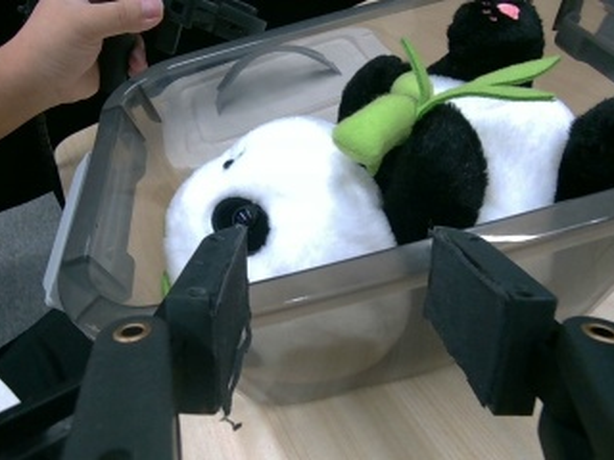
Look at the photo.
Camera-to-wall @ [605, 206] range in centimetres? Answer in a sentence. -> That's 13.7 centimetres.
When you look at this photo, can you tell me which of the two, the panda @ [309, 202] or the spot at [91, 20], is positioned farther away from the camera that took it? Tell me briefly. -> The spot at [91, 20], I'd say.
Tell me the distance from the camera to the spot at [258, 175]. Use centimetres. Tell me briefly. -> Maybe 18.0 centimetres.
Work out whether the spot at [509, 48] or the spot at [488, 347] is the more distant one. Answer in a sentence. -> The spot at [509, 48] is the farther one.
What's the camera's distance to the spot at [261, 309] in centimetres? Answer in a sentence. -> The depth is 11.3 centimetres.
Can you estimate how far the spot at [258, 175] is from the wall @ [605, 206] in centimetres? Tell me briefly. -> ~12.8 centimetres
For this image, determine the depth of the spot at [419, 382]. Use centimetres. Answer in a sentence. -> I'd estimate 21.6 centimetres.
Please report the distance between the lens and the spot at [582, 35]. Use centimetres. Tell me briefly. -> Depth: 21.8 centimetres.
